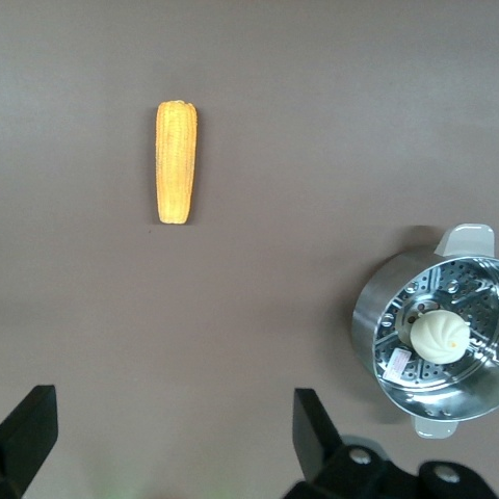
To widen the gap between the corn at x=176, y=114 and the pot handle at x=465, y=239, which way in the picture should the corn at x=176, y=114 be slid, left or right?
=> left
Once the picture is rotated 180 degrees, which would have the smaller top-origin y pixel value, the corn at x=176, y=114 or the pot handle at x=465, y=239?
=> the pot handle
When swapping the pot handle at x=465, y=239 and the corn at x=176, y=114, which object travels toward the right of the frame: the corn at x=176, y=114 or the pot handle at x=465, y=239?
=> the corn
